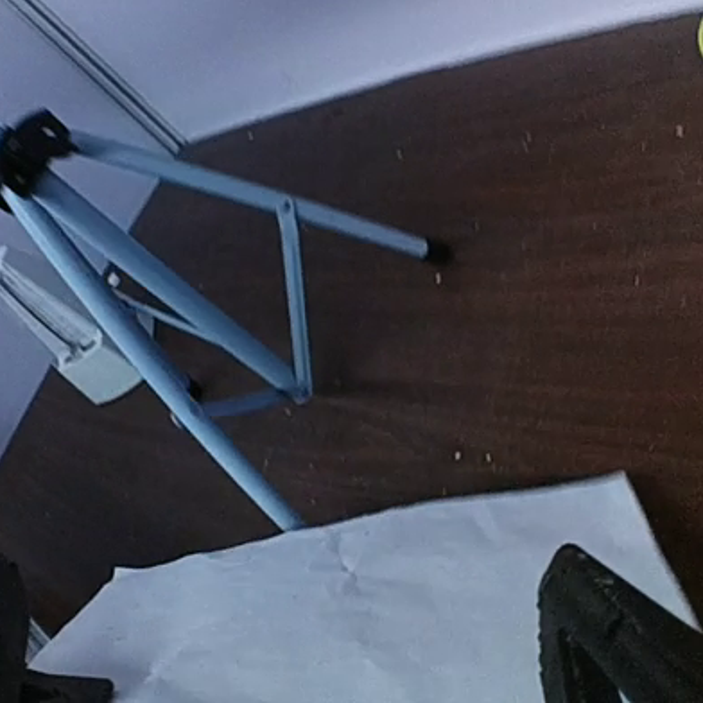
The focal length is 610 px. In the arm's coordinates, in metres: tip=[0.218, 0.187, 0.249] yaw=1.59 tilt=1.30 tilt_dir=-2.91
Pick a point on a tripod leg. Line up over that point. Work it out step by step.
Tripod leg: pixel (112, 316)
Going straight down, the gripper lands at: (593, 664)
Offset right in the image ≈ -0.143 m
Offset up in the image ≈ 0.177 m
Image right, in the arm's axes = (cos(yaw), sin(yaw)) = (cos(1.59), sin(1.59)) = (-0.019, 1.000)
Image up, in the arm's axes = (-sin(yaw), cos(yaw)) = (-1.000, -0.019)
Move = offset right × image right + offset up × image up = -0.143 × (-0.019, 1.000) + 0.177 × (-1.000, -0.019) = (-0.174, -0.146) m
Target = tip + move = (0.218, 0.187) + (-0.174, -0.146) = (0.044, 0.041) m
Length of the move = √((-0.174)² + (-0.146)²) = 0.227 m
Lined up already (within 0.02 m)? 0.227 ≥ 0.02, so no
